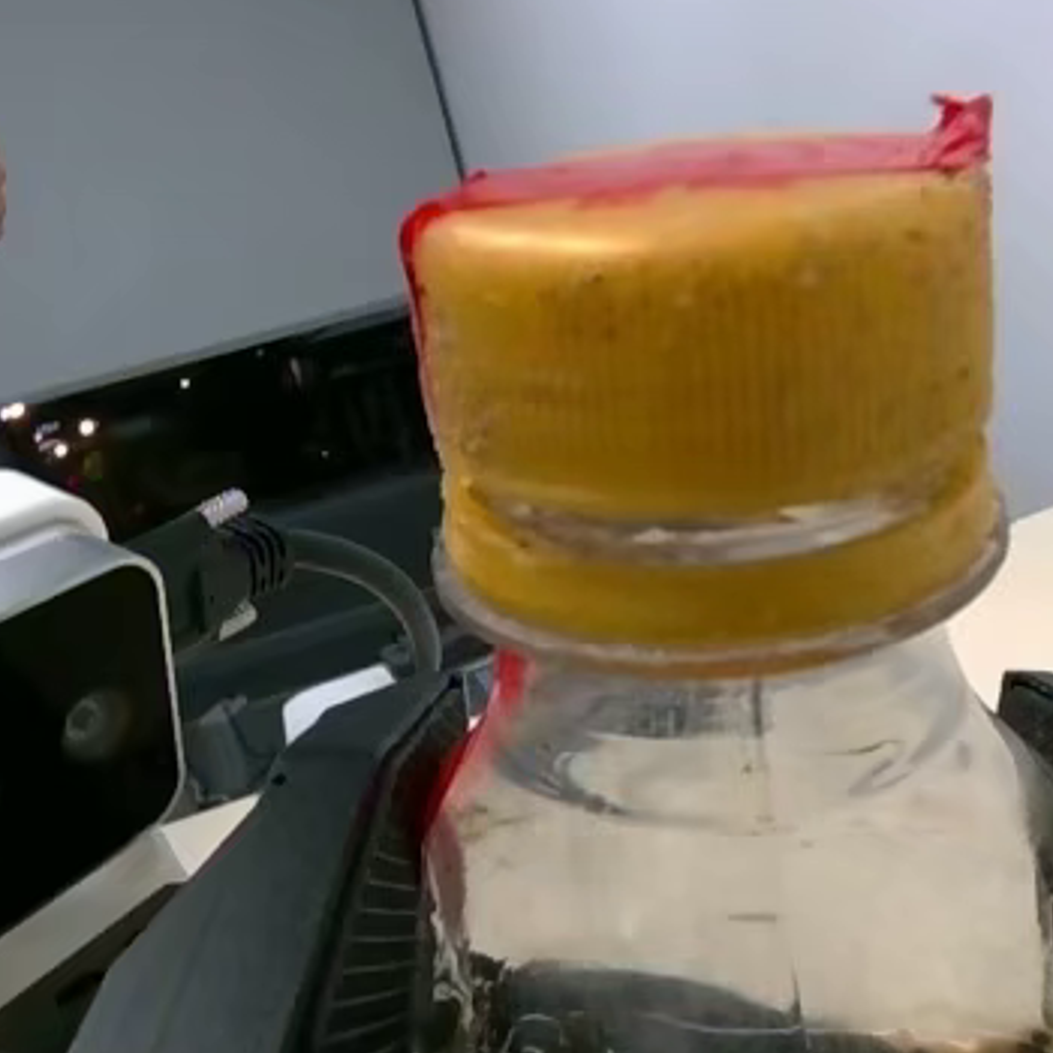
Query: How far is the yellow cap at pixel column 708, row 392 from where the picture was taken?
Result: 2.3 inches.
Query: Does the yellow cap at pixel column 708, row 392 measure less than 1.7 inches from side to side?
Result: yes
